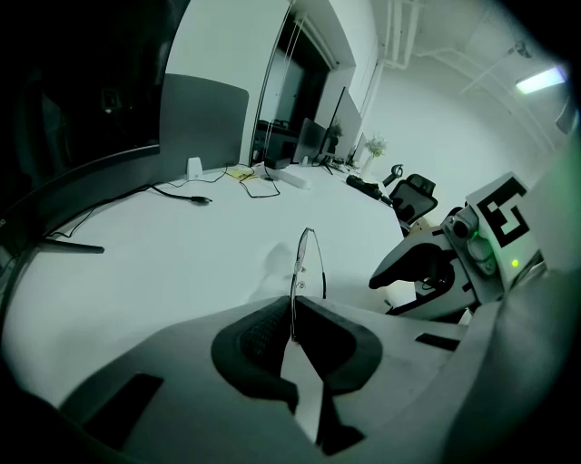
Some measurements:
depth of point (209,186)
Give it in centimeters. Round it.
31 centimeters

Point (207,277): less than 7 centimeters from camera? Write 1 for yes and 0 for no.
0

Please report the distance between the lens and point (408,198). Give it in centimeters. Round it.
125 centimeters

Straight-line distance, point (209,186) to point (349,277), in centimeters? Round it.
38 centimeters

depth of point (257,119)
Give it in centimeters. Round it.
63 centimeters

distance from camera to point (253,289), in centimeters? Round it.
15 centimeters

